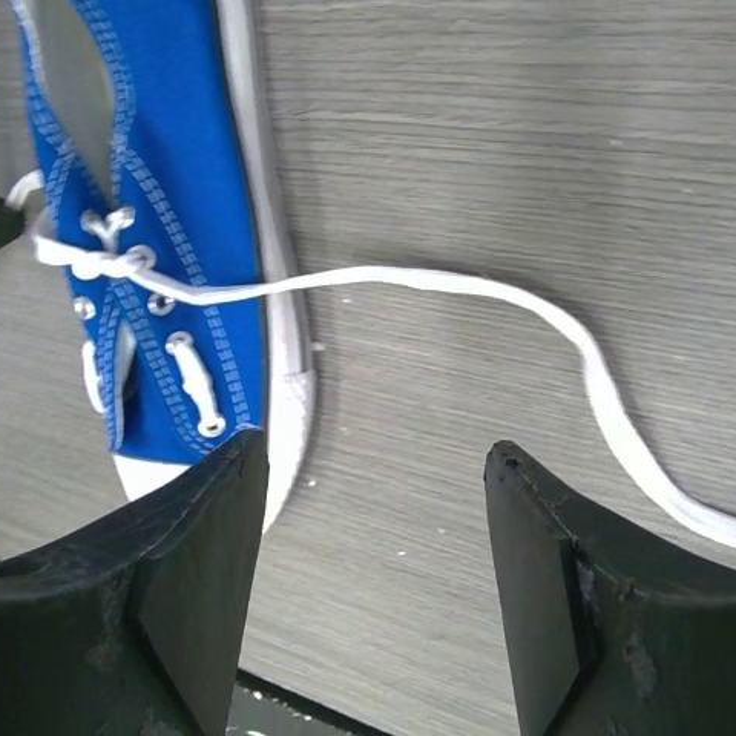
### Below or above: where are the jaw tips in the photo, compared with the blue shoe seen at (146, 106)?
below

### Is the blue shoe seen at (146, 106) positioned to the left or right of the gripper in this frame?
left

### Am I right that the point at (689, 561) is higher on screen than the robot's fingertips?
no

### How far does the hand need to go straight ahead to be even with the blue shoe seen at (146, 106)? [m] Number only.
0.131

